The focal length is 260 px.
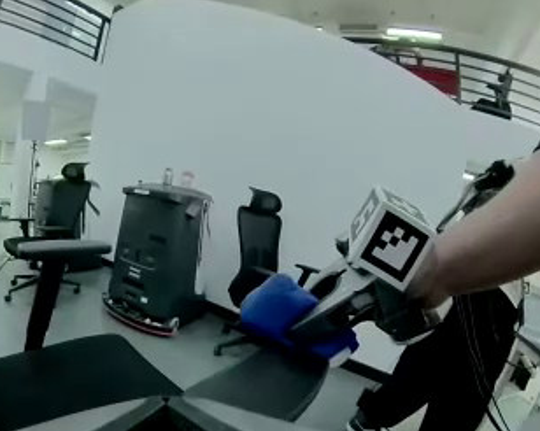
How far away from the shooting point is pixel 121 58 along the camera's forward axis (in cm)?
294.9

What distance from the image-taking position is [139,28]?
2.886 m

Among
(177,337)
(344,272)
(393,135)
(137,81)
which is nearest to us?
(344,272)

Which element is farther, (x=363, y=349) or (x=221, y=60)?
(x=221, y=60)

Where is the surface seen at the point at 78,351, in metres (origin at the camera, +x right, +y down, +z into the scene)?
(-0.464, 0.340, 0.480)

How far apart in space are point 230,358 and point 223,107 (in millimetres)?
2124

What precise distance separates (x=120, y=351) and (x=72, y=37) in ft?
13.782

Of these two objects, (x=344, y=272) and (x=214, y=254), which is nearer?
(x=344, y=272)

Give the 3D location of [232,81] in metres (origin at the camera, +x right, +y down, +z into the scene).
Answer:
(-0.276, -1.241, 2.418)

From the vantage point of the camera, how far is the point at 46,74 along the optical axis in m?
2.334

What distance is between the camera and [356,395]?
1630 mm

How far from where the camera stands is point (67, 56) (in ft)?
8.471

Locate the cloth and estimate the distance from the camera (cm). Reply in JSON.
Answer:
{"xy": [284, 310], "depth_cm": 31.6}

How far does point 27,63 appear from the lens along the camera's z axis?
208.4 centimetres

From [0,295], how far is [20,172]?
5.314 ft

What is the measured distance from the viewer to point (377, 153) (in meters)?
2.040

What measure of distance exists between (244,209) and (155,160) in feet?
4.600

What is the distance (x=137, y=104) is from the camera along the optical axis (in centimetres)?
277.5
